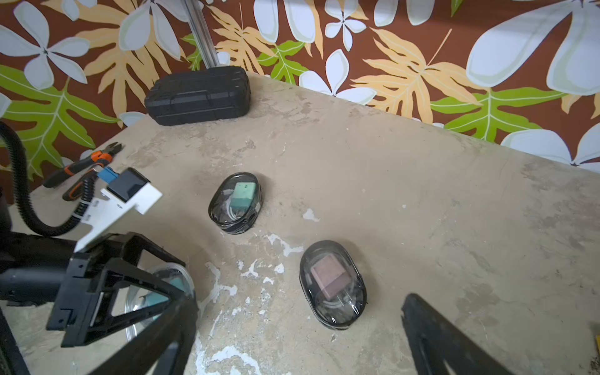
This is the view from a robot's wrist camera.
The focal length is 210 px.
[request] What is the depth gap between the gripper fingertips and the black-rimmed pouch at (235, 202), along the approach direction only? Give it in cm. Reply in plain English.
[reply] Estimated 25.5 centimeters.
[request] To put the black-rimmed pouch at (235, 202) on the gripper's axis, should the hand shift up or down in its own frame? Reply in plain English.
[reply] Go down.
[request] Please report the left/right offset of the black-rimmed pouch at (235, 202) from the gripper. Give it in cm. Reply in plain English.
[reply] 11.3 centimeters to the left or so.
